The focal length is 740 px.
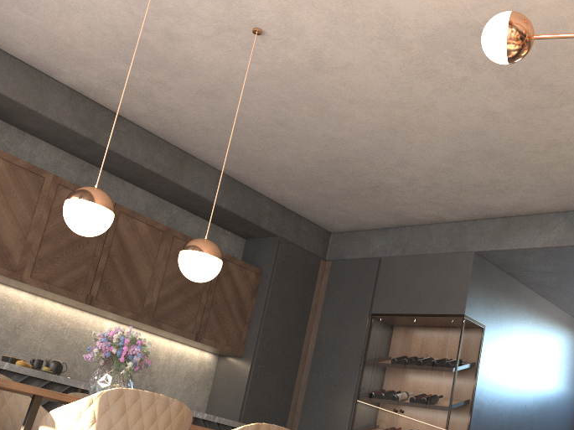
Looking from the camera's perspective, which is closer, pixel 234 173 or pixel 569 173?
pixel 569 173

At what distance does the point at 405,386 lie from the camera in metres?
6.32

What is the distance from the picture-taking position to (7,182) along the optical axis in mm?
5432

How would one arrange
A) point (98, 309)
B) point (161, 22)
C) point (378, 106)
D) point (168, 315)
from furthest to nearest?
point (168, 315)
point (98, 309)
point (378, 106)
point (161, 22)

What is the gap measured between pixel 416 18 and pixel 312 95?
1156 mm

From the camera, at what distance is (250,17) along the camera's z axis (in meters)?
4.33

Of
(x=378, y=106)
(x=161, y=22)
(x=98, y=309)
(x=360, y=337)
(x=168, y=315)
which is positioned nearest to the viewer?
(x=161, y=22)

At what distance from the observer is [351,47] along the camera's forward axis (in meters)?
4.39

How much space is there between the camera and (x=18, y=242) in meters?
5.43

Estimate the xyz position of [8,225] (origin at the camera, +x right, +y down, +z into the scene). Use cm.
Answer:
(-203, 8, 540)

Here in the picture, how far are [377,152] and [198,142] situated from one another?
1.52m

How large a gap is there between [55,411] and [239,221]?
432 centimetres

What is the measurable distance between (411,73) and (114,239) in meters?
2.81

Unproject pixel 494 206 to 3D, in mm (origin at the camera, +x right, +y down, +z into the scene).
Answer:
(1709, -66, 6125)

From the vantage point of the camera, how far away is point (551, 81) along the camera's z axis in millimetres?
4286

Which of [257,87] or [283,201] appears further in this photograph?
[283,201]

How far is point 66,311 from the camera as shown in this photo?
6017 millimetres

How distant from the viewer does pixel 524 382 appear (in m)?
6.82

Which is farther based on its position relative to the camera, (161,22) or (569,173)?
(569,173)

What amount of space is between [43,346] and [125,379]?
2674 mm

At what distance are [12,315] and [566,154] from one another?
13.9ft

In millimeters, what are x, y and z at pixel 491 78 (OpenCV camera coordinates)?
(1184, -786, 4384)

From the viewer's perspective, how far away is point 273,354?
6.90 metres
